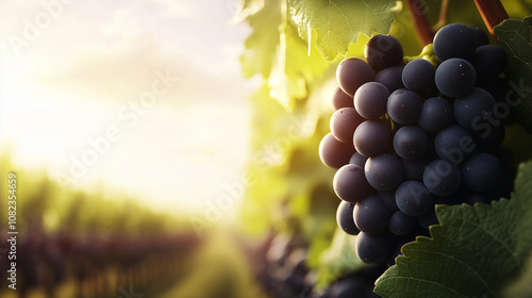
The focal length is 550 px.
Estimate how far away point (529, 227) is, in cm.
17.2
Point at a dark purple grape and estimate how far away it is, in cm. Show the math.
Pixel: (482, 172)
Edge pixels: (462, 174), (504, 171)
Size in the image = √((504 - 462)² + (174 - 171)²) = 42 px
Actual size ≈ 1.6 cm
Depth = focal length · actual size / size in the image = 550 · 1.6 / 42 = 21.0 cm
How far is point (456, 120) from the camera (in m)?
0.21
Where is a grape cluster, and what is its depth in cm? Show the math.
Pixel: (417, 136)
Edge pixels: (355, 249), (477, 28)
Size in the image = √((477 - 355)² + (249 - 28)²) = 252 px
Actual size ≈ 9.8 cm
Depth = focal length · actual size / size in the image = 550 · 9.8 / 252 = 21.4 cm
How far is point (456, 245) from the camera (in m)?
0.18
